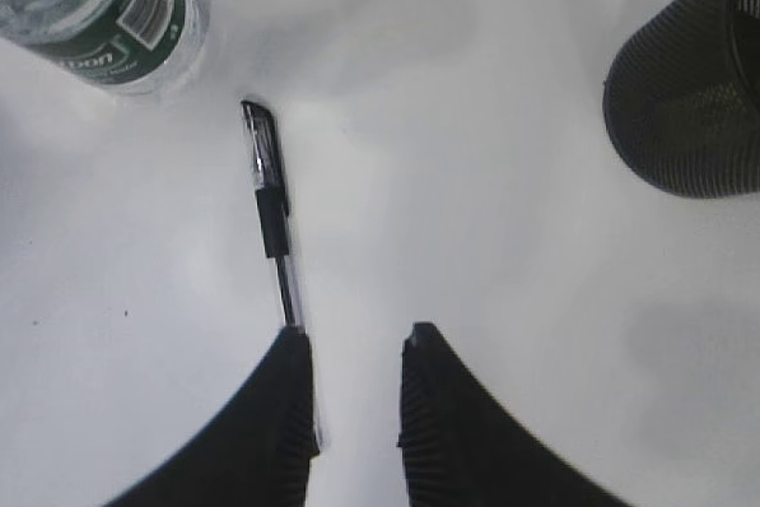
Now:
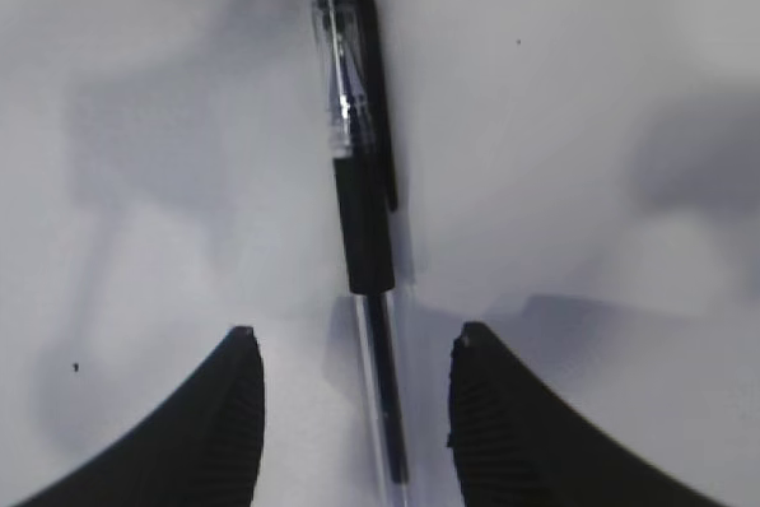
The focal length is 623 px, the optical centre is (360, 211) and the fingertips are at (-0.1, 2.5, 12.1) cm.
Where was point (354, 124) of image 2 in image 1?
[264, 172]
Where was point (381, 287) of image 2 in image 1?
[281, 252]
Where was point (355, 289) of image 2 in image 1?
[269, 256]
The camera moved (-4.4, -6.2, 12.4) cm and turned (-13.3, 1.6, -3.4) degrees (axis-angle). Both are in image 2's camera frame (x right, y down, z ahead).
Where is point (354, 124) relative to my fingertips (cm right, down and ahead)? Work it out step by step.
Match in image 1: (264, 172)
Lens distortion: small
With the camera's turn undone = (264, 172) rotated by (13.3, -1.6, 3.4) degrees = (248, 15)
Parallax in y = 15 − 124 = -109 px
Pixels from centre = 15 − 211 = -196 px
Depth = (focal length × move down − pixels from centre × move ahead) ÷ parallax = (623 × (-6.2) − (-196) × 12.4) ÷ (-109) = (-3862.6 − (-2430.4)) ÷ (-109) = -1432.2 ÷ (-109) = 13.1 cm
Right of the camera = (x − centre x) × depth ÷ focal length = (354 − 360) × 13.1 ÷ 623 = -0.1 cm
Down from the camera = (y − centre y) × depth ÷ focal length = (124 − 211) × 13.1 ÷ 623 = -1.8 cm
Offset = (right, down, depth) − fingertips = (-0.1, -1.8, 13.1) − (-0.1, 2.5, 12.1) = (0.0, -4.3, 1.0) cm
Between the fingers? no
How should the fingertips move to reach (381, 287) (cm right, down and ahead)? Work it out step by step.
Match in image 1: (281, 252)
Lens distortion: small
With the camera's turn undone = (281, 252) rotated by (13.3, -1.6, 3.4) degrees = (264, 101)
Parallax in y = 101 − 287 = -186 px
Pixels from centre = 101 − 211 = -110 px
Depth = (focal length × move down − pixels from centre × move ahead) ÷ parallax = (623 × (-6.2) − (-110) × 12.4) ÷ (-186) = (-3862.6 − (-1364)) ÷ (-186) = -2498.6 ÷ (-186) = 13.4 cm
Right of the camera = (x − centre x) × depth ÷ focal length = (381 − 360) × 13.4 ÷ 623 = 0.5 cm
Down from the camera = (y − centre y) × depth ÷ focal length = (287 − 211) × 13.4 ÷ 623 = 1.6 cm
Offset = (right, down, depth) − fingertips = (0.5, 1.6, 13.4) − (-0.1, 2.5, 12.1) = (0.6, -0.9, 1.3) cm
Between the fingers? no
